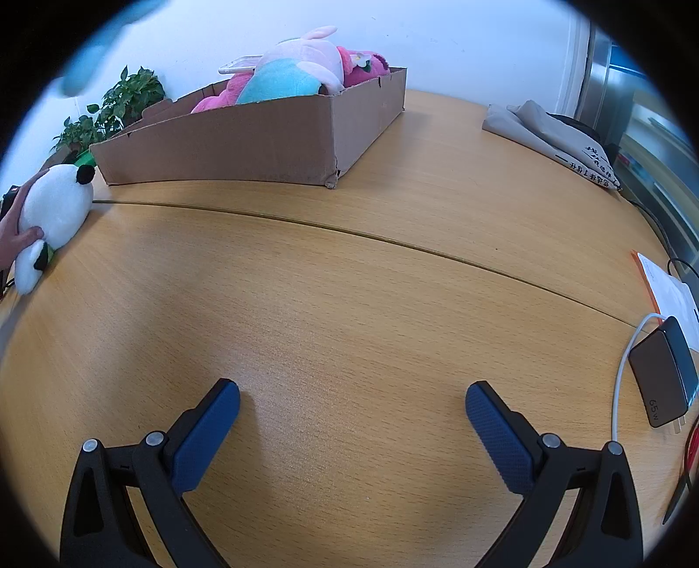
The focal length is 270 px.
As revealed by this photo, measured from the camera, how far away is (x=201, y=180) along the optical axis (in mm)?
232

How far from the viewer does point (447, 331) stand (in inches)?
5.05

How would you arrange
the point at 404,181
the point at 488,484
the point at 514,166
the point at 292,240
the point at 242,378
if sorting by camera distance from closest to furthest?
the point at 488,484 → the point at 242,378 → the point at 292,240 → the point at 404,181 → the point at 514,166

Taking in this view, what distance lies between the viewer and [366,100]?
197 millimetres

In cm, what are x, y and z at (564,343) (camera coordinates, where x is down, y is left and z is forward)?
(2.4, -12.7, 12.1)

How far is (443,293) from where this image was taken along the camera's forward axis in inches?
5.61

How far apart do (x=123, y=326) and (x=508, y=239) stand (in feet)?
0.909

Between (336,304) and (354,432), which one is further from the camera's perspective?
(336,304)

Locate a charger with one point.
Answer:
(662, 382)

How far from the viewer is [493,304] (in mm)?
138

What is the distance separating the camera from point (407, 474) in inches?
3.53

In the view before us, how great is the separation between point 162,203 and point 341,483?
0.284 meters

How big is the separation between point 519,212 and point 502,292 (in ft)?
0.360

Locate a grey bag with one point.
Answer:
(554, 135)

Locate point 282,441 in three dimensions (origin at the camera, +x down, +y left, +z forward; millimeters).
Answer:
(57, 28, 98)

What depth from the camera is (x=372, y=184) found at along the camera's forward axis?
21.1cm

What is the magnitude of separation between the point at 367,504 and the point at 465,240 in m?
0.166

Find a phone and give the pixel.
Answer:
(238, 65)

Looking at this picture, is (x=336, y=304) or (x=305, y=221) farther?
(x=305, y=221)

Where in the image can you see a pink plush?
(362, 65)

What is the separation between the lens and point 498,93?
519 mm

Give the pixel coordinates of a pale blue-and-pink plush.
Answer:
[292, 74]
